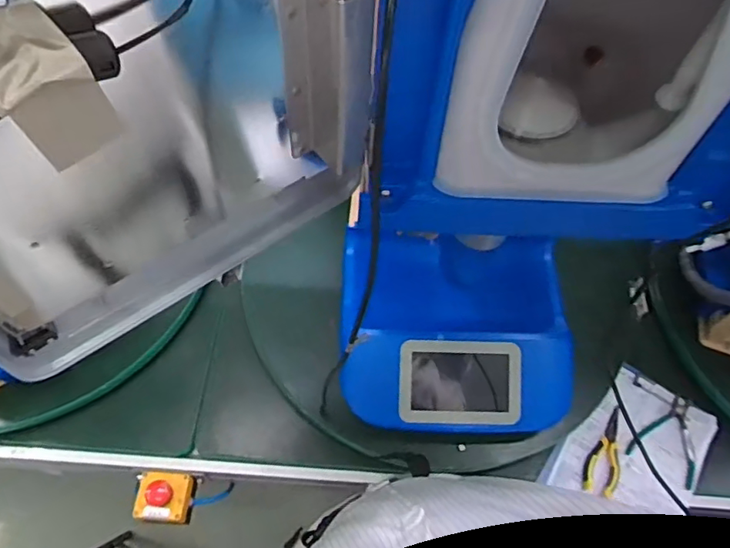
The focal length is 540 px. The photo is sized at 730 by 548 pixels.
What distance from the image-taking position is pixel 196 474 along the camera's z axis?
875 mm

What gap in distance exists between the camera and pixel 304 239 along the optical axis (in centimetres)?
100.9

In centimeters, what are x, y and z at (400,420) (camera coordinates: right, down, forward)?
(5.5, 22.5, 83.4)

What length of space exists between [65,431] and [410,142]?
31.70 inches

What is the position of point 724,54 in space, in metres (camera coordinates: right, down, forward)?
(0.251, -0.153, 0.380)

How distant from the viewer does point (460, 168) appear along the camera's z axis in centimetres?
47.1

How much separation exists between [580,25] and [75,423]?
3.140ft

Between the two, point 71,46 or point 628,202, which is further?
point 628,202

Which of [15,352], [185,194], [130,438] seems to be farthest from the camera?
[130,438]

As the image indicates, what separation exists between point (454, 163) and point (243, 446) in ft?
2.131

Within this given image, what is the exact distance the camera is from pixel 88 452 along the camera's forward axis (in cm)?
89.6

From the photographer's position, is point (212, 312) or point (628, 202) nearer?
point (628, 202)

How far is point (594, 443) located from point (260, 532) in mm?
785

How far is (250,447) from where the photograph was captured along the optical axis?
0.911 m

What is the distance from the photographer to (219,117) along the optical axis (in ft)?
2.097

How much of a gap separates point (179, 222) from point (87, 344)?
35.0 centimetres

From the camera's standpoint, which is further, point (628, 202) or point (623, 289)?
point (623, 289)

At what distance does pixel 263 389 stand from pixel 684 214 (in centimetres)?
69.1

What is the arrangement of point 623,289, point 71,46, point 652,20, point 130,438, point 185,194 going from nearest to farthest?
point 71,46, point 652,20, point 185,194, point 130,438, point 623,289

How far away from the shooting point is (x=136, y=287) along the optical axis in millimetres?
514

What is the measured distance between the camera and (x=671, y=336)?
40.66 inches

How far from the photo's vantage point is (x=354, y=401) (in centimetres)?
84.1

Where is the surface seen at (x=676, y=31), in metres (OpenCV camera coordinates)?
(0.271, -0.211, 0.473)
